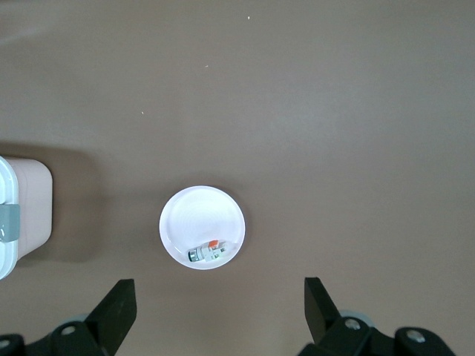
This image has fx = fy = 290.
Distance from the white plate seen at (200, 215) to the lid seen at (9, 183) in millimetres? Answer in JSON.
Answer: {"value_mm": 346}
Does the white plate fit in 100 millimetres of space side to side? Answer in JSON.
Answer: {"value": false}
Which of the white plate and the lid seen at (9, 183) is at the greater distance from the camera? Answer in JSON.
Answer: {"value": "white plate"}
